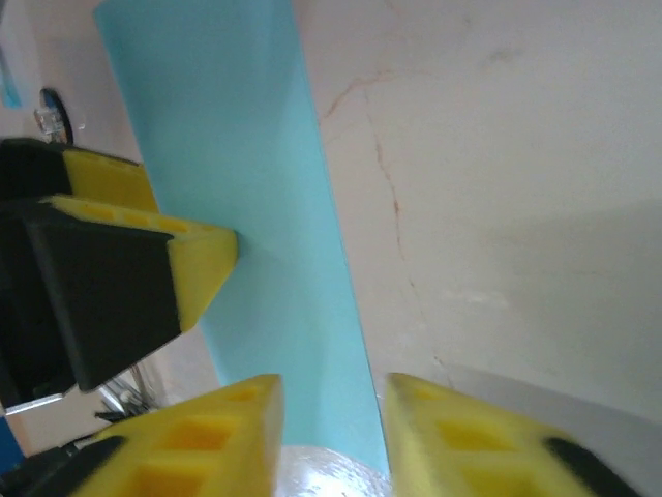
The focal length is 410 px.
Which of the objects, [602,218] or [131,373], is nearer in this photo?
[602,218]

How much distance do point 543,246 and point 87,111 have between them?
0.942 ft

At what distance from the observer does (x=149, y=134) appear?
20.8 cm

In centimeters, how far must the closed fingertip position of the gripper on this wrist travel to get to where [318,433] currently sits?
11.1

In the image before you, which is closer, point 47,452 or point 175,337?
point 175,337

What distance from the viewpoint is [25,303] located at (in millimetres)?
117

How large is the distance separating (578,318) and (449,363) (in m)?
0.041

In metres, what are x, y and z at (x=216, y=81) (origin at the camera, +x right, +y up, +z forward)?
(-0.042, 0.063, 0.152)

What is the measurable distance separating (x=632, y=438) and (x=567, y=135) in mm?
68

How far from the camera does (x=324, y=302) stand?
5.98 inches

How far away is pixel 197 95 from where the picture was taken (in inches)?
6.50

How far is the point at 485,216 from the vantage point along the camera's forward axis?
9.6 centimetres

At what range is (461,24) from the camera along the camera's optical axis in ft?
0.279

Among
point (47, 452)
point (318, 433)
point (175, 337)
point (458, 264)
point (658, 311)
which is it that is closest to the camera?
point (658, 311)

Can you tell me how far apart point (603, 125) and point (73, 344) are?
0.146 meters

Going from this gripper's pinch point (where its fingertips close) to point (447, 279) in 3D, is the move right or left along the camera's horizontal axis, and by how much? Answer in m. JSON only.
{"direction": "right", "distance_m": 0.031}

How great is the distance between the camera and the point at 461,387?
119 millimetres

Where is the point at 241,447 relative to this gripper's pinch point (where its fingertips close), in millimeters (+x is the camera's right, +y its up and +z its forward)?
(-15, 3, -33)

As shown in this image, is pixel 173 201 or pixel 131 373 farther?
pixel 131 373

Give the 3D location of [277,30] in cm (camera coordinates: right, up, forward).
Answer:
(-1.5, 6.6, 12.2)

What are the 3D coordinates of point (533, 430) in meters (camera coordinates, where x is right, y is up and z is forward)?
(0.033, -0.030, 0.066)

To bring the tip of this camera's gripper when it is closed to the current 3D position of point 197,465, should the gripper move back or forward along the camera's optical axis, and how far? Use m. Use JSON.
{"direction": "back", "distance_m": 0.035}

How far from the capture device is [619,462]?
0.305 feet

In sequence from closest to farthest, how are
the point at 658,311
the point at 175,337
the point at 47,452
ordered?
1. the point at 658,311
2. the point at 175,337
3. the point at 47,452

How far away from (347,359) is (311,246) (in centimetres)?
4.5

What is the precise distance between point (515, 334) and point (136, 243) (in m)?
0.109

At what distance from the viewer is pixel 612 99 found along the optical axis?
7.2cm
